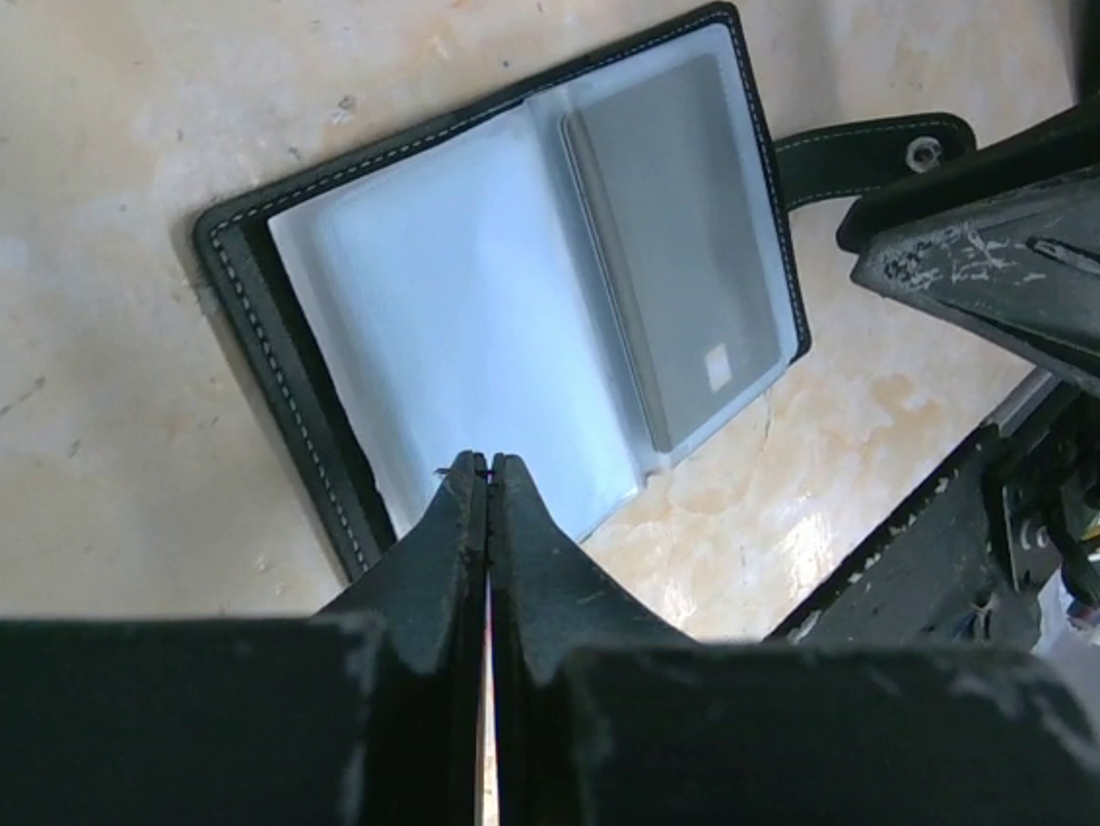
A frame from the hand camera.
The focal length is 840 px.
sensor-to-grey credit card distance (cm) ... 20.1
length (the grey credit card) (cm) ... 8.5
